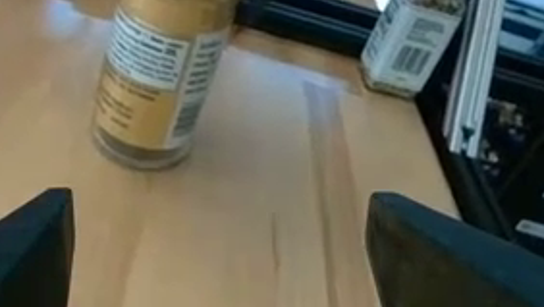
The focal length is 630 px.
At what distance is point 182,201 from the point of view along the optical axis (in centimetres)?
32.8

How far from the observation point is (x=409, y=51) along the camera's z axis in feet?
1.599

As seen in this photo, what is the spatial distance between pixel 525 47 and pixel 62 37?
2.850 metres

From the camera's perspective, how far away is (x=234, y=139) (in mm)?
391

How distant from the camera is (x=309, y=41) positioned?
1.751ft

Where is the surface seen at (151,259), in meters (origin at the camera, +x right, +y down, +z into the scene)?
(-0.057, 0.049, 0.289)

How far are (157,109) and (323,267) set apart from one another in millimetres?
116

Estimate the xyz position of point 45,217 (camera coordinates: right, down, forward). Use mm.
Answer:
(-33, 9, 88)

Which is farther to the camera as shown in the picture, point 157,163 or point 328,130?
point 328,130

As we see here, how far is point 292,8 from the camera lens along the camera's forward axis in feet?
1.776

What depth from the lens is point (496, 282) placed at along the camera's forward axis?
79 millimetres

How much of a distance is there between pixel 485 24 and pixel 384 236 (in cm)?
42.0

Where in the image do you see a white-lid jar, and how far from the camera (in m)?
[417, 18], 0.470 m

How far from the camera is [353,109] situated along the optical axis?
0.473 m

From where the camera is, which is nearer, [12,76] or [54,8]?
[12,76]

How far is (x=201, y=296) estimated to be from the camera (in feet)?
0.934
